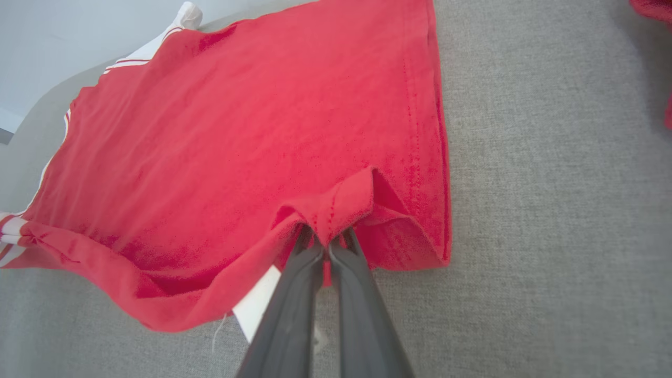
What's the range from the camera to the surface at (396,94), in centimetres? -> 17.2
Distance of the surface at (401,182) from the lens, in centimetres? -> 14.8
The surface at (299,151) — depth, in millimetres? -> 183
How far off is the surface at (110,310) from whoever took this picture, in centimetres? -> 18.5
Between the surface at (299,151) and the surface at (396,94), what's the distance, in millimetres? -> 78
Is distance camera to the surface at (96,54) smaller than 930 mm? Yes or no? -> yes
